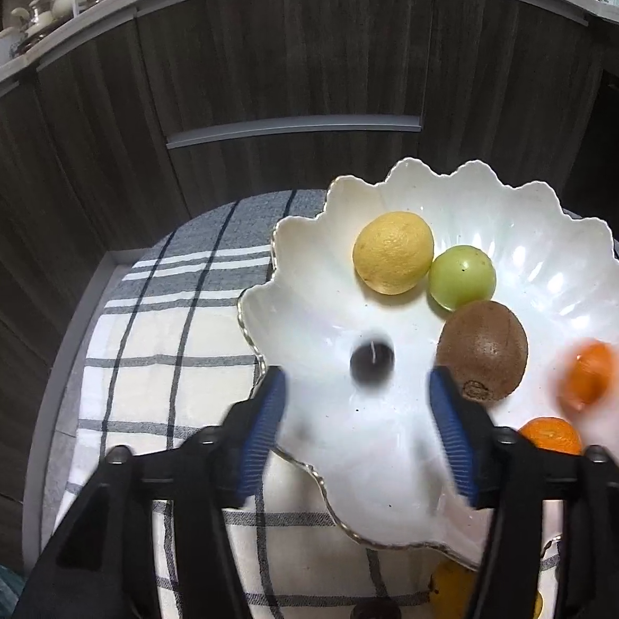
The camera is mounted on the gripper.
**Sliding the small orange at column 550, row 434 straight sideways in the image until it meets the dark plum, which direction would it travel: left or right?**
left

**For an observer way out past the dark plum and the small orange at column 550, row 434, facing the camera, which would be the background object, the small orange at column 550, row 434 or the dark plum?**
the small orange

**If the small orange at column 550, row 434 should be pushed away from the dark plum, do the fingers go on its right or left side in the camera image?**
left

**Is it correct to say that the dark plum sits nearer to the camera than the small orange at column 550, row 434?**
no

**Which side of the image is free of the white scalloped bowl at column 546, row 226, left or right?**
left

